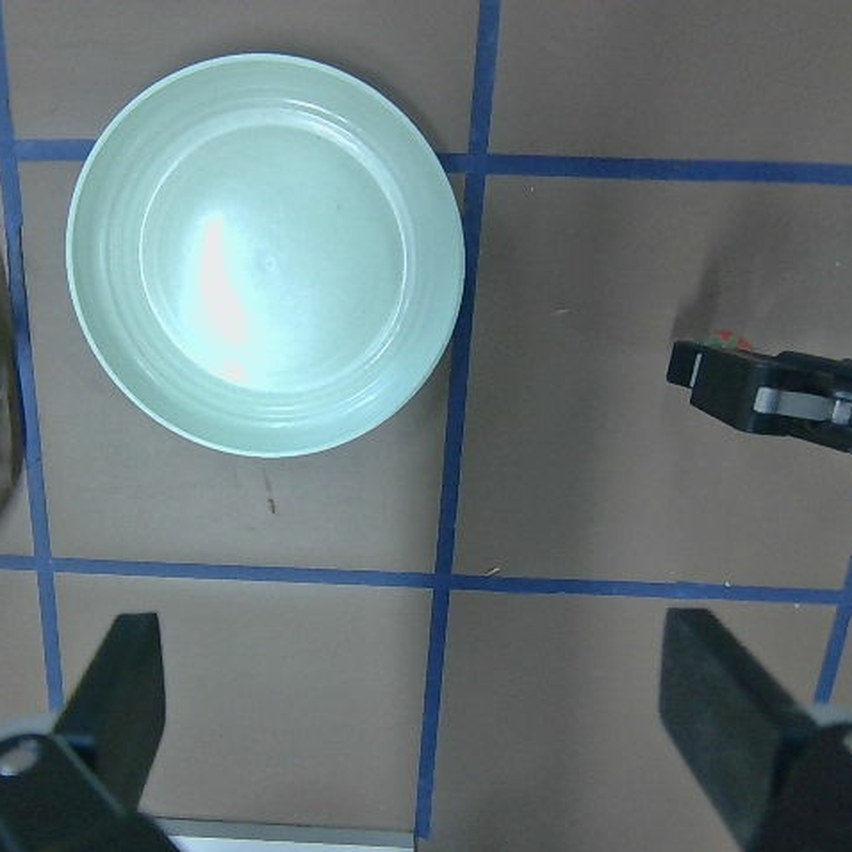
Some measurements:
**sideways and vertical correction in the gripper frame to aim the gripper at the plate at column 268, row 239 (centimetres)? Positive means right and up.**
(-6.0, 7.6)

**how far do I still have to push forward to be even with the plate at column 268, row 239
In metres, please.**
0.286

